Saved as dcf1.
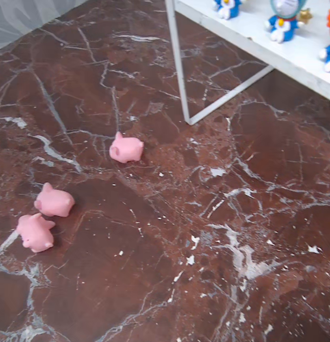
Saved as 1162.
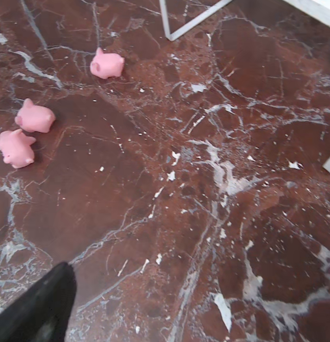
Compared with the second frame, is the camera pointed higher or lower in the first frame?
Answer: higher
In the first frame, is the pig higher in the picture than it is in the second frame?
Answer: no
